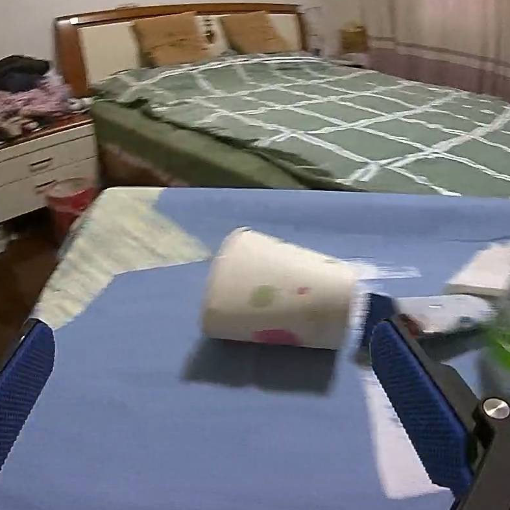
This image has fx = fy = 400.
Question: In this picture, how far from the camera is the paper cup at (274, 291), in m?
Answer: Estimated at 0.222 meters.

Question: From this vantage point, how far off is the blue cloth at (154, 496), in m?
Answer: Estimated at 0.159 meters.

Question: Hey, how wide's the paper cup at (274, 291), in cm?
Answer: Looks like 8.4 centimeters.

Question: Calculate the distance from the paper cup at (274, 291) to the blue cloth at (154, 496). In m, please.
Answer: ~0.130 meters

